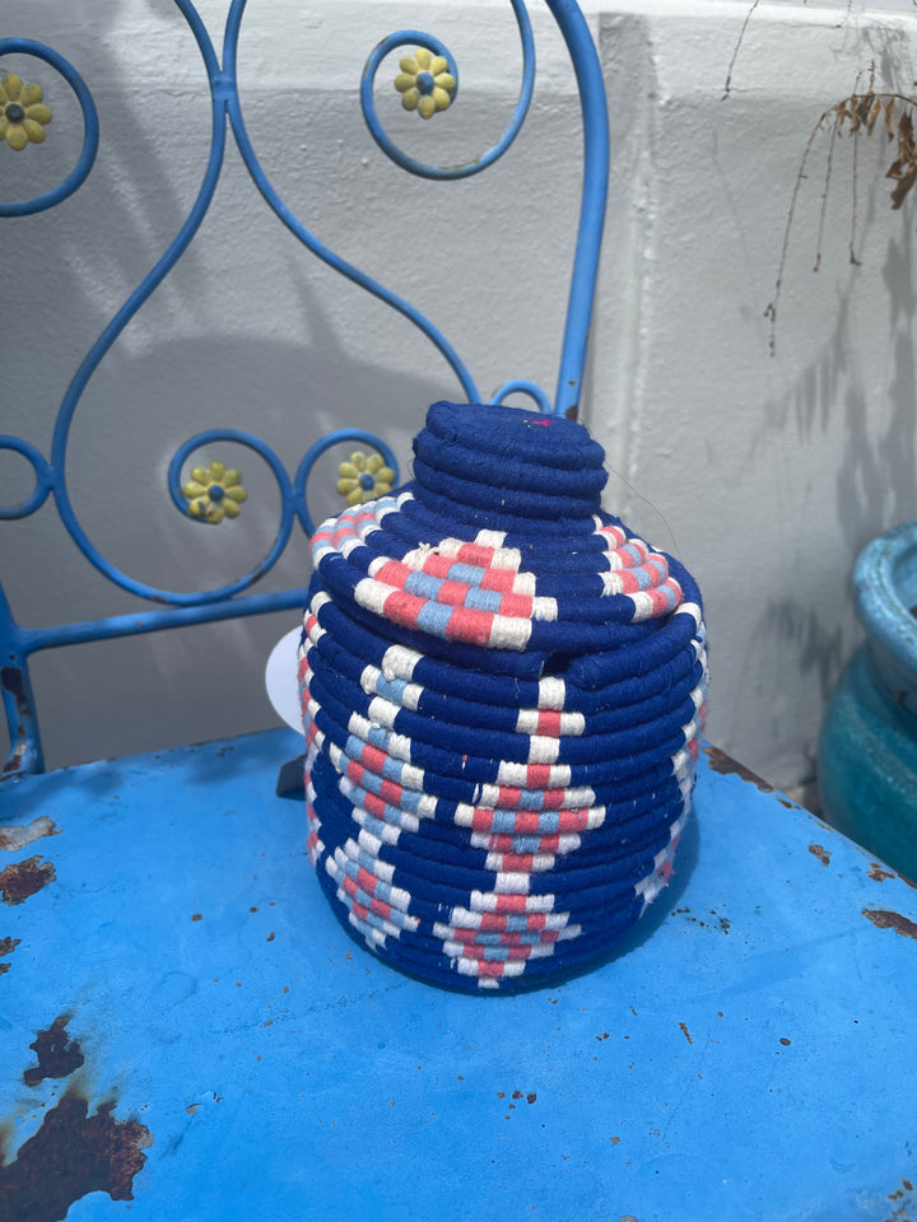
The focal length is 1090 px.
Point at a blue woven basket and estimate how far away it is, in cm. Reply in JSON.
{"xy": [498, 704], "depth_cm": 42.9}
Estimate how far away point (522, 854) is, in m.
0.449
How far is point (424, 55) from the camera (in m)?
0.588
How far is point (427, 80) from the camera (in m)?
0.595
